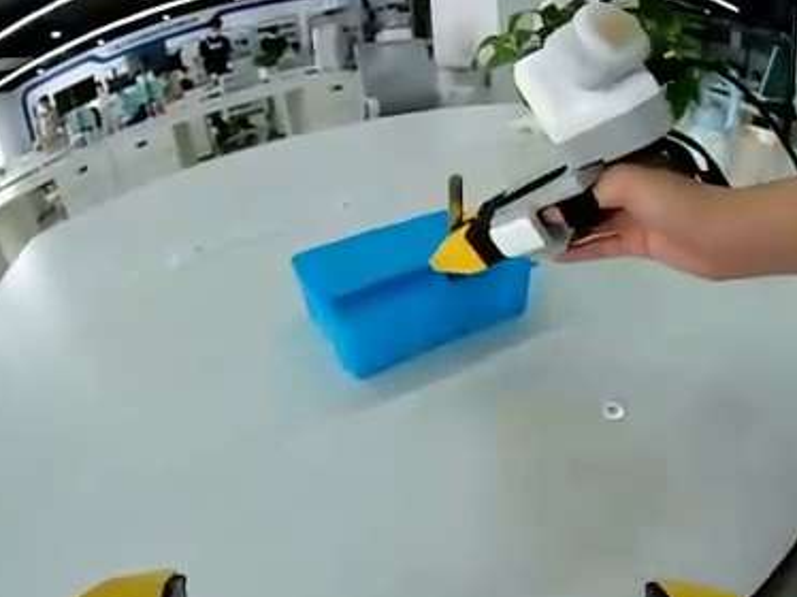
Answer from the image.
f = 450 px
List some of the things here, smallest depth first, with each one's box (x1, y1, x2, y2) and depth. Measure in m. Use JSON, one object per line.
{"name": "blue plastic bin", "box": [292, 211, 533, 377], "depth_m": 0.392}
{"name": "grey office chair", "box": [356, 38, 441, 117], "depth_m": 2.152}
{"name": "green potted plant", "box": [254, 34, 290, 70], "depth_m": 3.965}

